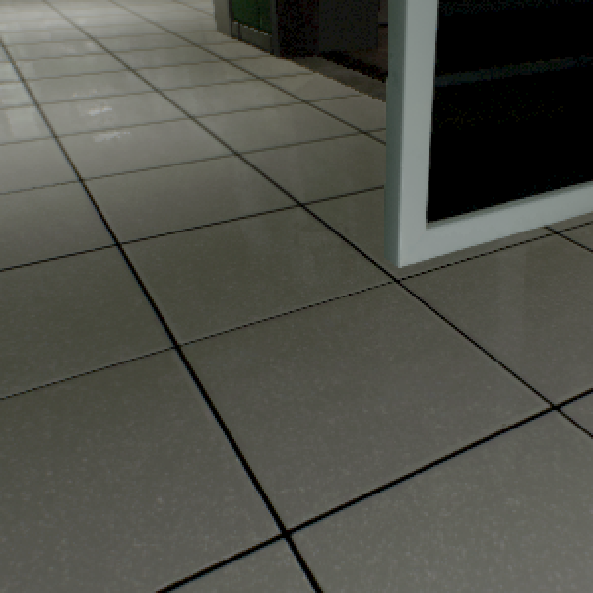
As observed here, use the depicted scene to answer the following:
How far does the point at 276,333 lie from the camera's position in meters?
1.26

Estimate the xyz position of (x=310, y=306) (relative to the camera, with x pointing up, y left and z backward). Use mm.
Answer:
(-21, -37, -1345)

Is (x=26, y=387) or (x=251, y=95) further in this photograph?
(x=251, y=95)

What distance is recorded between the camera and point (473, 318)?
1268 mm

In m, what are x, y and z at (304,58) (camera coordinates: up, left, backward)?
(1.34, -0.06, -3.58)

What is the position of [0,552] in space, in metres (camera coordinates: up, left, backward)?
(-0.33, 0.38, -0.88)

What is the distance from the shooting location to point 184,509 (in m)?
0.91

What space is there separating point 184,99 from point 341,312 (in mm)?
1861

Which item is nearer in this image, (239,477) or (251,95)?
(239,477)

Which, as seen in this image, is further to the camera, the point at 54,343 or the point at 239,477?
the point at 54,343

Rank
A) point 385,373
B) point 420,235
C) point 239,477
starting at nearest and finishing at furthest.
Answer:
1. point 239,477
2. point 385,373
3. point 420,235

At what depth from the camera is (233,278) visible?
1.46 m

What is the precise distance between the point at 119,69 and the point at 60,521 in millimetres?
2931

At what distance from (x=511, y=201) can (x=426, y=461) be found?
87cm

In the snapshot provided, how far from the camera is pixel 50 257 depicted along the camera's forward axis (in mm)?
1602

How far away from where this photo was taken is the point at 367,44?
3.68m

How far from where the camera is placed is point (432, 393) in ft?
3.54

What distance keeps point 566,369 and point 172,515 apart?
0.72 meters

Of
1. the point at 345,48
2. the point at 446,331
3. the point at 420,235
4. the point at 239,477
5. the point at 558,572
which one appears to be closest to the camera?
the point at 558,572

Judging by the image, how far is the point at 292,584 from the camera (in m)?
0.79

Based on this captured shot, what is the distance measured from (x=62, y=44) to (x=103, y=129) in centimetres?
190

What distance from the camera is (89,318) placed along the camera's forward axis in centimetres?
136

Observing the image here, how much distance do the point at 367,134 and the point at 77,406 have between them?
159 centimetres
